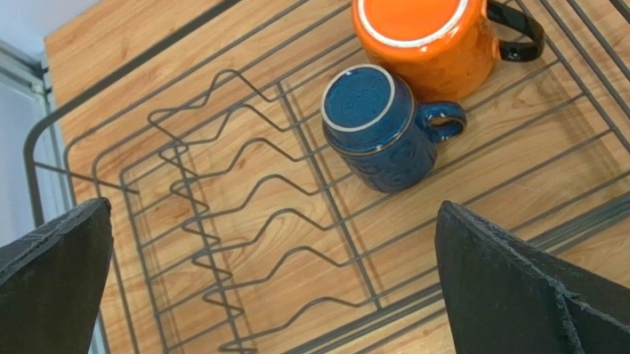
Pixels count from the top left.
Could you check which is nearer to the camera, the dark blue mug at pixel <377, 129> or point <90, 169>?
dark blue mug at pixel <377, 129>
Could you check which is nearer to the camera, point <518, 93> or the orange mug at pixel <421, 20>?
orange mug at pixel <421, 20>
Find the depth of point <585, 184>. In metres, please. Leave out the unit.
0.406
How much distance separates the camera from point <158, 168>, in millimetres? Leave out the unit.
533
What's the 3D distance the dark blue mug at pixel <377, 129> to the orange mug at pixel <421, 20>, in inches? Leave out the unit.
2.9
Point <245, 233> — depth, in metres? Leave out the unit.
0.485
